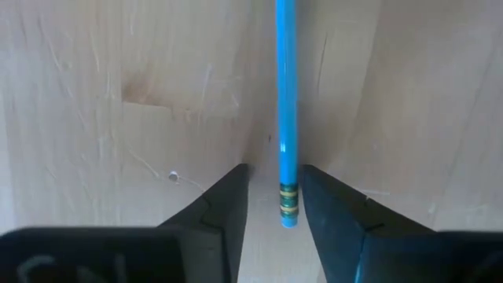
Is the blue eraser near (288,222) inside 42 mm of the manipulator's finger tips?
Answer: yes
